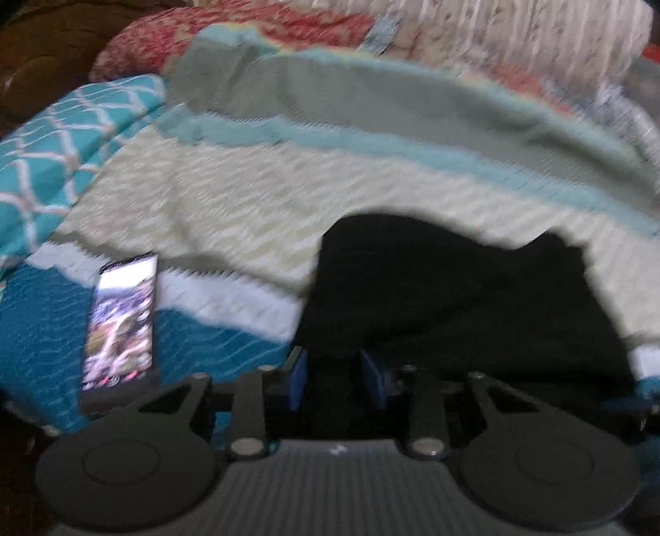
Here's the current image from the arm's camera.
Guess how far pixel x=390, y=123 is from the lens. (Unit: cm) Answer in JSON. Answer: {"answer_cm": 50.4}
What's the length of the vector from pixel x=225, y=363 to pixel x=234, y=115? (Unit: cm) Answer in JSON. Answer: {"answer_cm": 48.6}
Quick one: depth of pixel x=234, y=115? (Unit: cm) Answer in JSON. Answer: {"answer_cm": 48.9}
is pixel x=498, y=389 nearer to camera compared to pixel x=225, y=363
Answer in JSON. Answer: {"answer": true}
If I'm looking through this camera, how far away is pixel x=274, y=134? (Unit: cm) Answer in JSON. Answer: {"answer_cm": 44.5}
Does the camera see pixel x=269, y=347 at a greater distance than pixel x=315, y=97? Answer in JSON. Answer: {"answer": false}
